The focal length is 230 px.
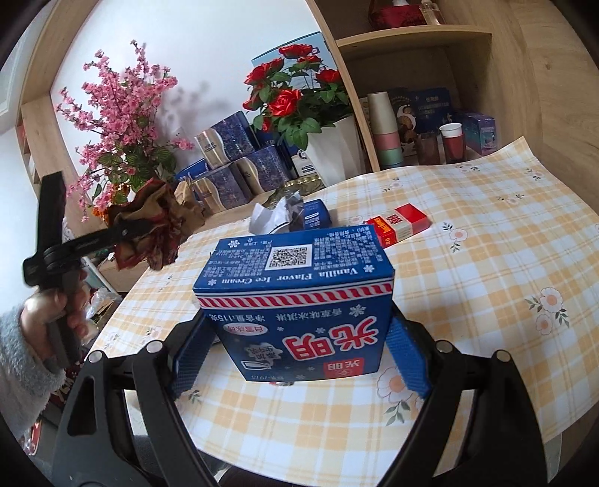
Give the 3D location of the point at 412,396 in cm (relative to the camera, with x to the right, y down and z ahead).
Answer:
(10.3, 14.2, 15.7)

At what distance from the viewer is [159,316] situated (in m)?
0.41

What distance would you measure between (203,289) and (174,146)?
1.09 metres

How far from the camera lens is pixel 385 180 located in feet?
1.68

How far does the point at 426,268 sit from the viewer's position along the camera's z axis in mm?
271

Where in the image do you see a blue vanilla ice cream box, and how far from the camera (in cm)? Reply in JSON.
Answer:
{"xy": [296, 300], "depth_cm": 8.6}

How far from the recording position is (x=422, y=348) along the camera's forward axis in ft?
0.23

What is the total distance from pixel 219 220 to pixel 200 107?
551 mm

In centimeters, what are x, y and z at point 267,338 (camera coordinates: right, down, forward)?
(-1.5, 4.5, 9.8)

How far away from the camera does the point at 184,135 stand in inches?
37.46

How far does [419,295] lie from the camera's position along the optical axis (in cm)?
24.5

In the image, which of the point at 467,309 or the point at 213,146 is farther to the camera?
the point at 213,146

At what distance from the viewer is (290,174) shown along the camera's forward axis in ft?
2.77

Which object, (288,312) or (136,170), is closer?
(288,312)

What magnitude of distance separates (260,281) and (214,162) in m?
0.86

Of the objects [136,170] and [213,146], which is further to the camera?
[136,170]

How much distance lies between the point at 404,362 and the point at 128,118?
1.10m

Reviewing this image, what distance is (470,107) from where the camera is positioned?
20.82 inches
